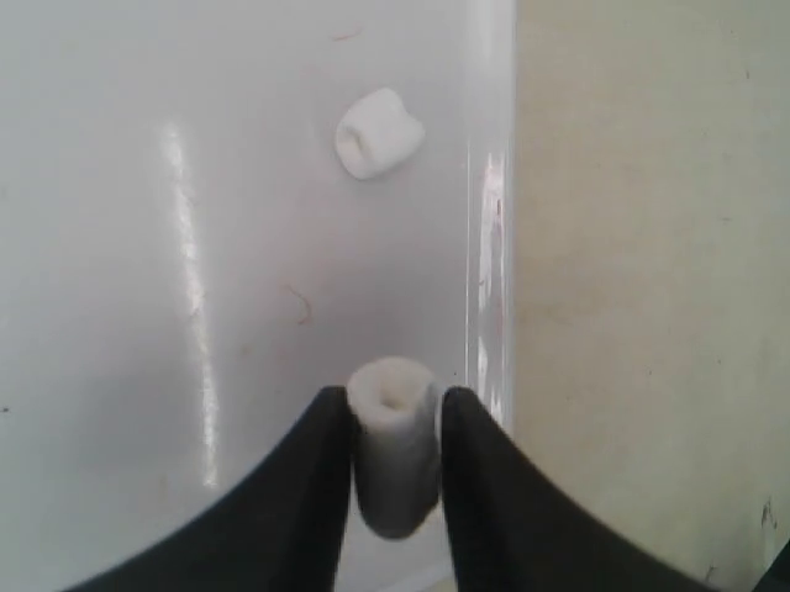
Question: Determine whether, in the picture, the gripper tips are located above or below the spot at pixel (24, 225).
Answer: below

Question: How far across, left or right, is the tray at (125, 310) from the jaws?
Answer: left 71 mm

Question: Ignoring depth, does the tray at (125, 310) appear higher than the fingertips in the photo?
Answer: yes

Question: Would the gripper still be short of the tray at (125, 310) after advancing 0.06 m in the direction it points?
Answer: no

